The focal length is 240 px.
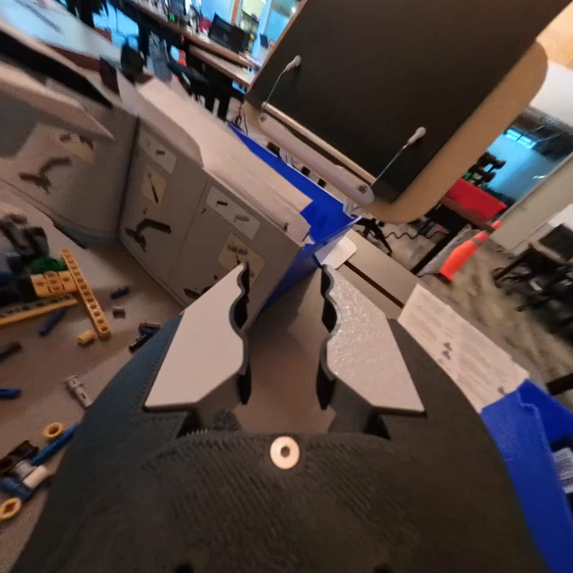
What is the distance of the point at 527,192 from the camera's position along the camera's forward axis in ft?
15.522

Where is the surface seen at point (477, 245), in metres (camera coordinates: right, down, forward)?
(1.959, -0.418, 2.467)

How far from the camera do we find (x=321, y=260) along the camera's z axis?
37.7 cm

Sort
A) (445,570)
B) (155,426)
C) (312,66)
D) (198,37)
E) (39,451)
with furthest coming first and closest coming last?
(198,37)
(312,66)
(39,451)
(155,426)
(445,570)

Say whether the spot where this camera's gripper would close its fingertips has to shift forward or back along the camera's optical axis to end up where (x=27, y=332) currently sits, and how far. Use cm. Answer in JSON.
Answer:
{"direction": "forward", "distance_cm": 2.2}

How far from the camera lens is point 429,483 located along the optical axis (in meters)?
0.046

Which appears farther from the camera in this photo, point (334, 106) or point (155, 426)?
point (334, 106)

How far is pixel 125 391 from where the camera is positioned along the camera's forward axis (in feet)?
0.215

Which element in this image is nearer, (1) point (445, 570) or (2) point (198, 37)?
(1) point (445, 570)

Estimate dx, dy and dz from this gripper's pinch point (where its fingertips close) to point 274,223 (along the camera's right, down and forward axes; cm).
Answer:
(-0.9, -3.3, 2.9)

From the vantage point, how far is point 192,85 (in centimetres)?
235.1

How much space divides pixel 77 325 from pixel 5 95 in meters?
0.150

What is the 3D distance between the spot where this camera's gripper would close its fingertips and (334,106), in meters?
0.295

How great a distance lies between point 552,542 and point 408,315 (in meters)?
0.306

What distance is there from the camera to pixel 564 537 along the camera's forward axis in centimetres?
12.8

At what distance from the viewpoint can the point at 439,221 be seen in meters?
1.537

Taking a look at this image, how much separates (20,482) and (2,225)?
0.703ft

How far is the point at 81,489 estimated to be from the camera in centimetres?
4.8

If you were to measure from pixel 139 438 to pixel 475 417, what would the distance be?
0.081 metres

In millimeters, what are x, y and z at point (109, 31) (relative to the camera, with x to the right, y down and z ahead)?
(-2254, -3244, 3054)

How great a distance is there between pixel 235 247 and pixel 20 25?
2.804 feet

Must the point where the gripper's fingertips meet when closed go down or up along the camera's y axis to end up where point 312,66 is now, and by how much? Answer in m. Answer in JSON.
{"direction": "up", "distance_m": 0.294}

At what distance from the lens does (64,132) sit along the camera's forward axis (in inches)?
8.25

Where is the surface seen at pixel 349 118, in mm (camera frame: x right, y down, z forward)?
(83, -222, 319)

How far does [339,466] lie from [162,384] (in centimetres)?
5.0

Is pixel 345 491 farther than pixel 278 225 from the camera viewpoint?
No

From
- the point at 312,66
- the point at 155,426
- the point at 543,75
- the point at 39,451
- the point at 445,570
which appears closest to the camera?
the point at 445,570
